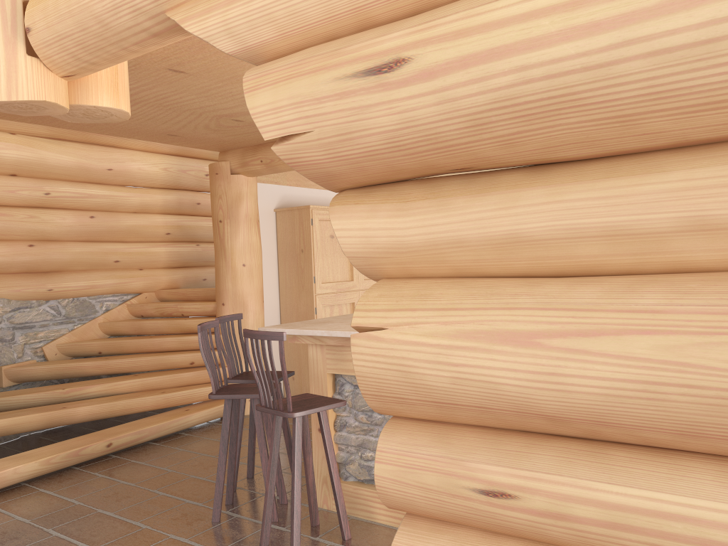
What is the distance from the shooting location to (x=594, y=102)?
1.55 m

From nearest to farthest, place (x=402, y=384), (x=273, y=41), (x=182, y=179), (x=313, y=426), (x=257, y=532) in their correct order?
(x=402, y=384), (x=273, y=41), (x=257, y=532), (x=313, y=426), (x=182, y=179)

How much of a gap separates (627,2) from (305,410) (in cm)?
274

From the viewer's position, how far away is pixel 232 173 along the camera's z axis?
7.26m

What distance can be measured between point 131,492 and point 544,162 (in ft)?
14.1

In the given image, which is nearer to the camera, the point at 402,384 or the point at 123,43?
the point at 402,384

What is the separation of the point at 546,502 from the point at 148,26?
8.19 feet

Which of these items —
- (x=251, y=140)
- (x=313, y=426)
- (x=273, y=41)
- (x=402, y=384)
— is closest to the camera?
(x=402, y=384)

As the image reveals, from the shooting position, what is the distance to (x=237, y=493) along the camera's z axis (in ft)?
15.5

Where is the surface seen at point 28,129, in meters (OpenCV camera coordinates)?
(-3.57, -1.53, 6.70)

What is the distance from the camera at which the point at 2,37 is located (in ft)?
10.6

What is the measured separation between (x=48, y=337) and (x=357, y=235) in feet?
19.6

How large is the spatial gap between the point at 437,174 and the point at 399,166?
164 millimetres

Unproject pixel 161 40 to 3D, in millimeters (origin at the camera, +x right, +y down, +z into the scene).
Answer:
(-938, -1072, 2912)

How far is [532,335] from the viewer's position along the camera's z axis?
1663 millimetres

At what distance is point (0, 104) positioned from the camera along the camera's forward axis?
10.8 feet

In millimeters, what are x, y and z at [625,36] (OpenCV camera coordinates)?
(600, -543, 1447)

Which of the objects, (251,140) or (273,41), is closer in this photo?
(273,41)

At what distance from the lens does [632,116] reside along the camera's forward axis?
60.7 inches

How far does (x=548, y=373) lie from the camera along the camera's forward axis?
1620 mm

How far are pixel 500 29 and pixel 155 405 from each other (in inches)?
229

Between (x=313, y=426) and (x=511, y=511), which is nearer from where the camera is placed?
(x=511, y=511)

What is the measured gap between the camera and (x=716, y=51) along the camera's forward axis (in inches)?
53.6
